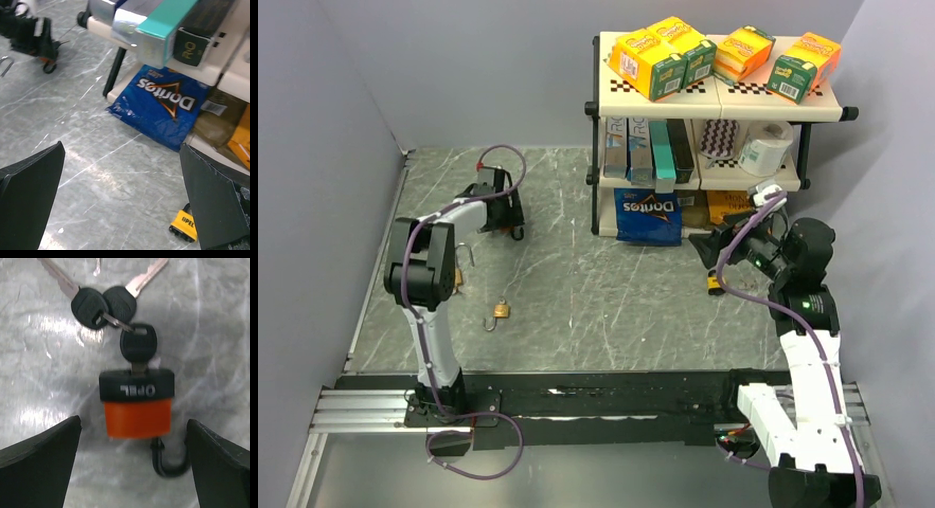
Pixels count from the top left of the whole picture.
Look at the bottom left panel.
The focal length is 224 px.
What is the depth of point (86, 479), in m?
0.17
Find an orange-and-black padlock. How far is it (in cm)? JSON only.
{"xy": [136, 409], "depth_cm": 13.5}
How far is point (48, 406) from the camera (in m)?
0.15
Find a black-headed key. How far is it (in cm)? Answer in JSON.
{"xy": [138, 346], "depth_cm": 13.4}
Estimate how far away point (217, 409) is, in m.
0.16
